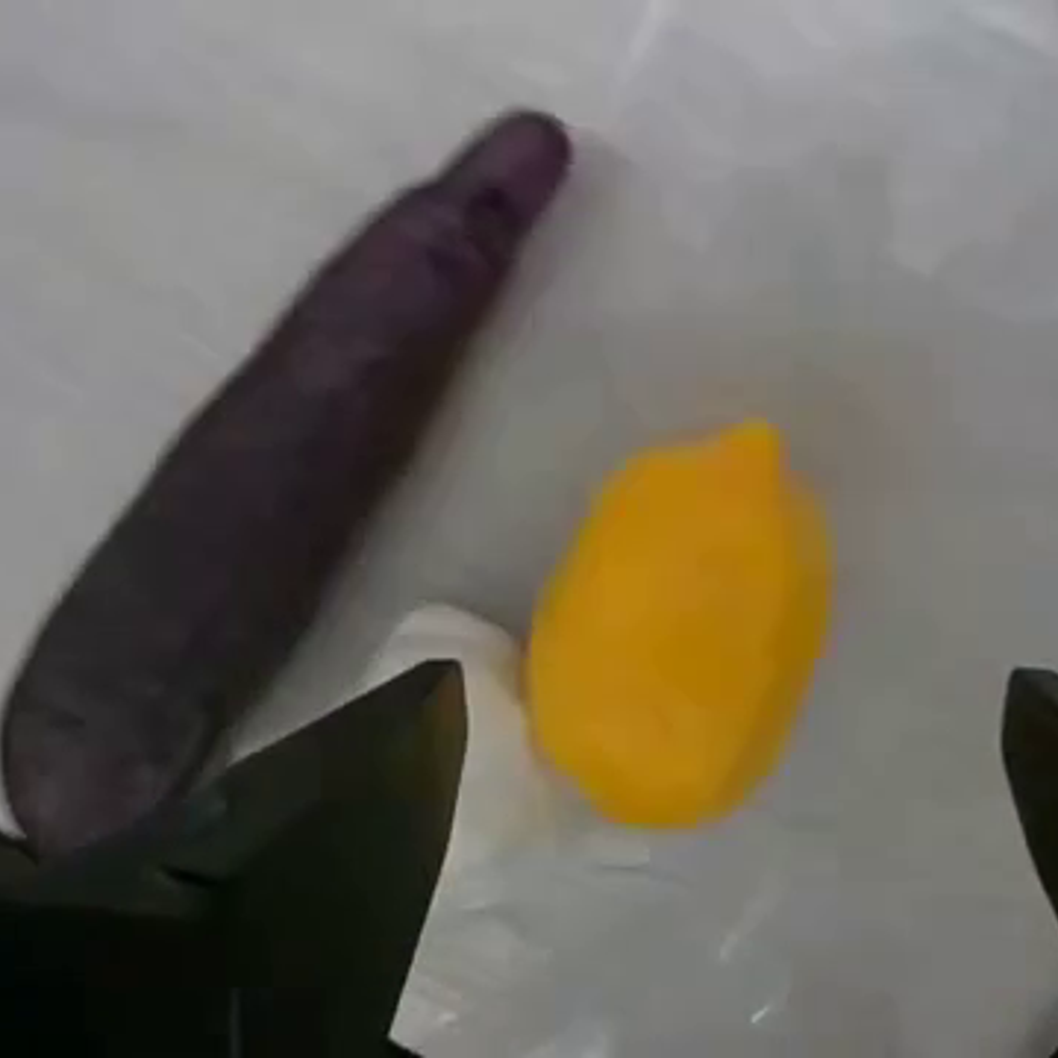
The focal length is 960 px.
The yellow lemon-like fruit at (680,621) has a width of 2 in.
